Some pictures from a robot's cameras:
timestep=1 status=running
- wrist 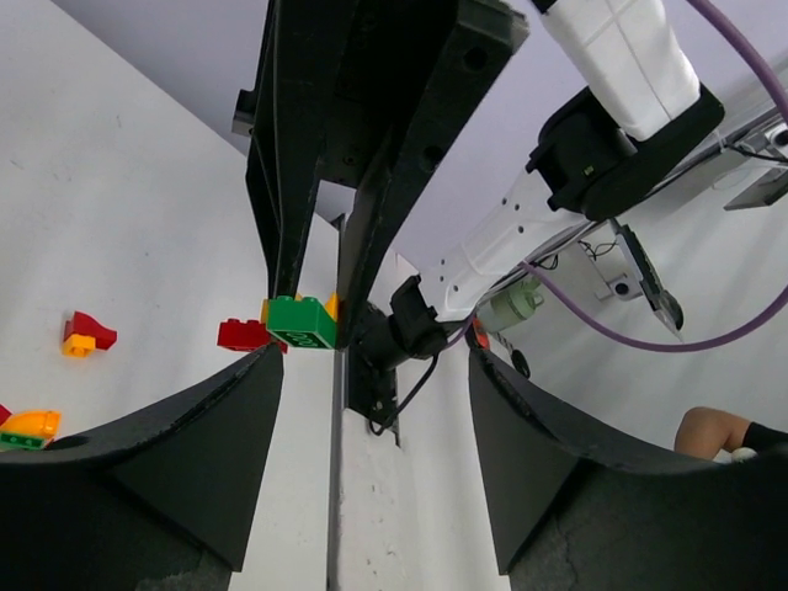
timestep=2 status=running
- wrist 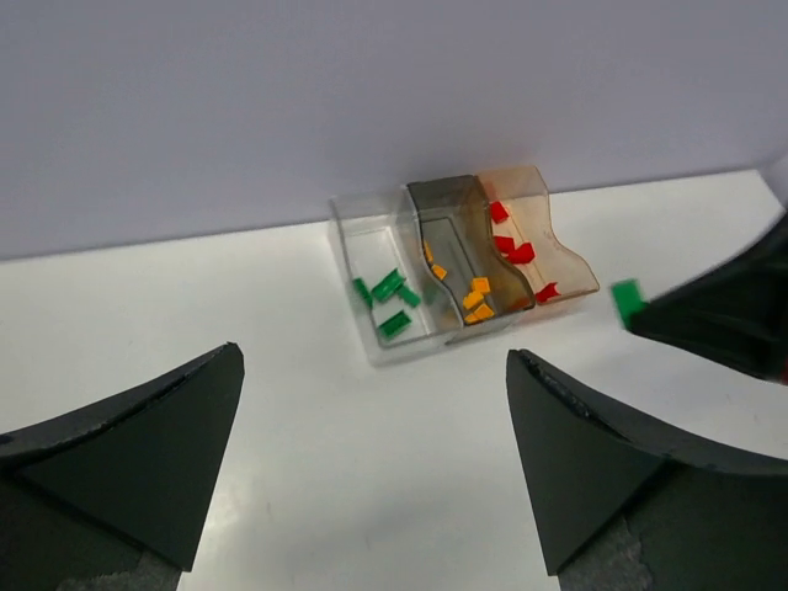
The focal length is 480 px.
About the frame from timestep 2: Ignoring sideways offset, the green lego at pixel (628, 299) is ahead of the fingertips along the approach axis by 12.0 cm.
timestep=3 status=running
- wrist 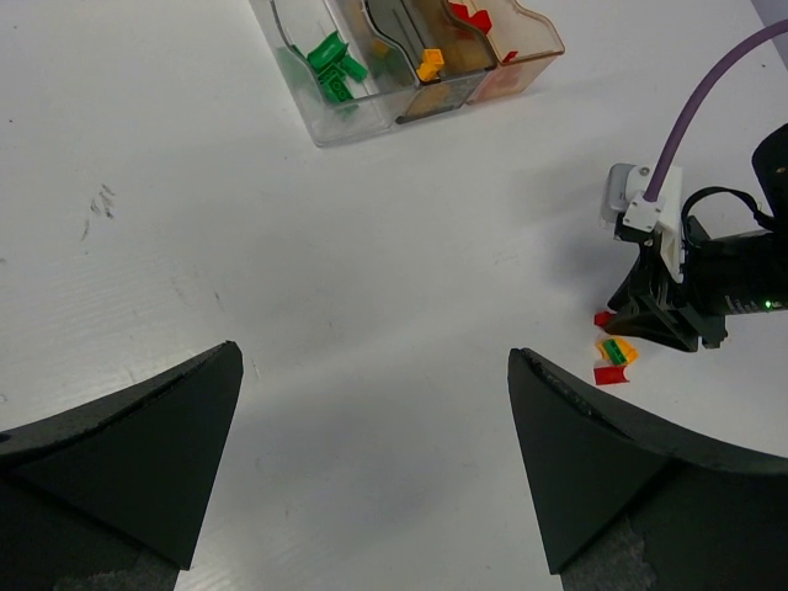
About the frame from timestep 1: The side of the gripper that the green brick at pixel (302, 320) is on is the left.
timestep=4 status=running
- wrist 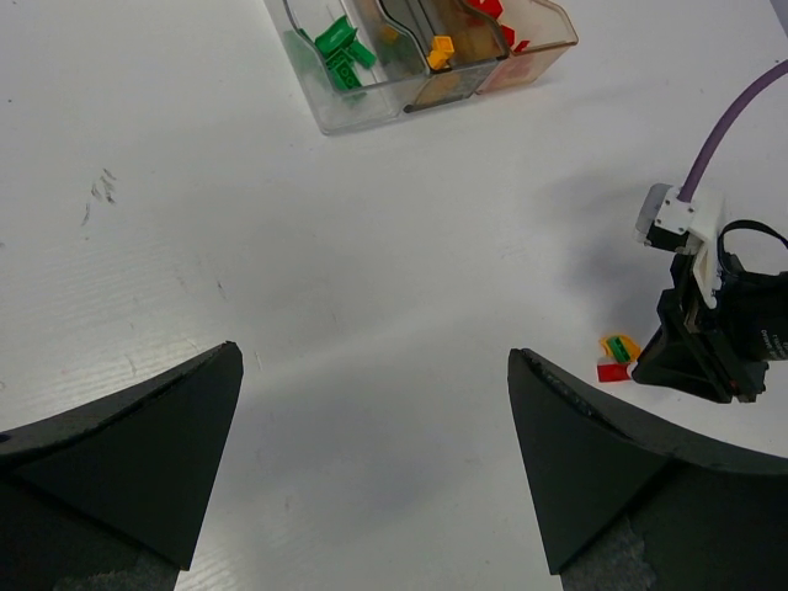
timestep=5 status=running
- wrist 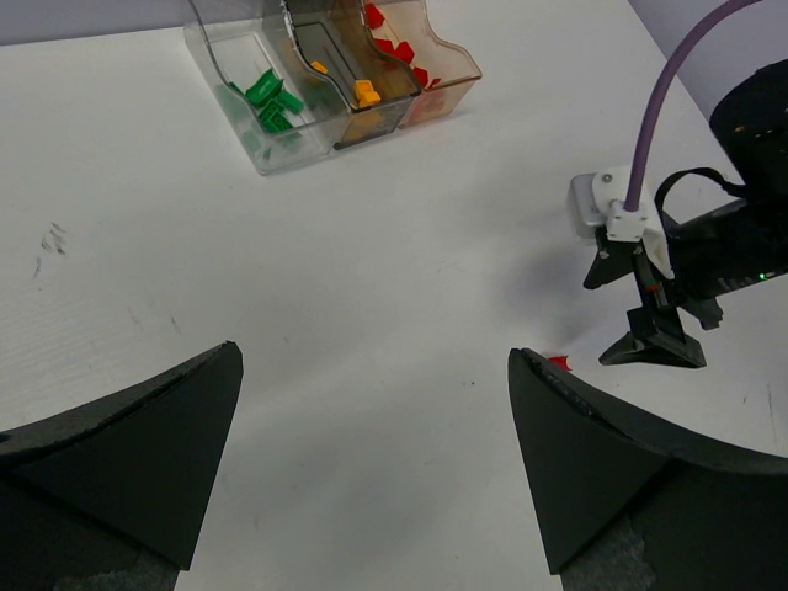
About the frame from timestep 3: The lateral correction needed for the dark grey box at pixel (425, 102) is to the right.
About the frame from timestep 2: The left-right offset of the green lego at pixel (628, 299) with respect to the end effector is 15.9 cm to the right.
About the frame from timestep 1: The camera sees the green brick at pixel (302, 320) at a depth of 15.8 cm.
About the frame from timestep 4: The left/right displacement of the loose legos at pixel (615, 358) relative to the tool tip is 21.1 cm to the right.
